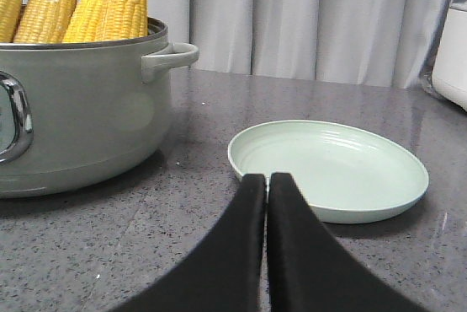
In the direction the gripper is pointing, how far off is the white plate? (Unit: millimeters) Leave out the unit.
271

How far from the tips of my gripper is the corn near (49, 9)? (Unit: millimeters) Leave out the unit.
423

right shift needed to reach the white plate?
yes

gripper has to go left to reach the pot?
yes

